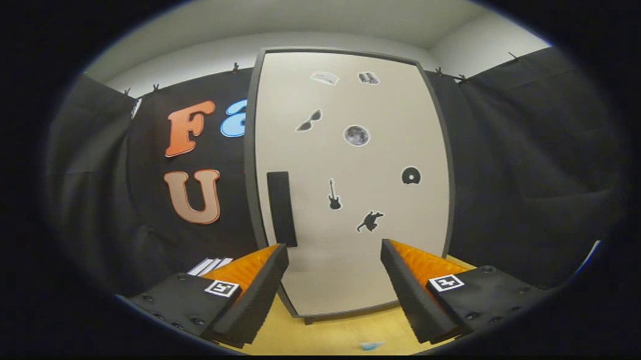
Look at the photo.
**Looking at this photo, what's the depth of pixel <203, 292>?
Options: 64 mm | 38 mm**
64 mm

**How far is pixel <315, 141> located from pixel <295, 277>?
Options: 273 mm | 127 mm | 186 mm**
273 mm

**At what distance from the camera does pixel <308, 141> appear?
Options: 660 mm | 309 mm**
309 mm

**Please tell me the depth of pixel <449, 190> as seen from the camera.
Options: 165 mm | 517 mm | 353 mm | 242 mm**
353 mm

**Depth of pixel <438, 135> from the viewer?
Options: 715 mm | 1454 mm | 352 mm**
352 mm

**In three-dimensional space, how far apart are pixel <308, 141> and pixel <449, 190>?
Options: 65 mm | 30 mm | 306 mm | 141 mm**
306 mm

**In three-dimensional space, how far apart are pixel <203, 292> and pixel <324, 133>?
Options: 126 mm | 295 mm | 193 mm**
295 mm

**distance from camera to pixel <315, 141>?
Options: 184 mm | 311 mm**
311 mm

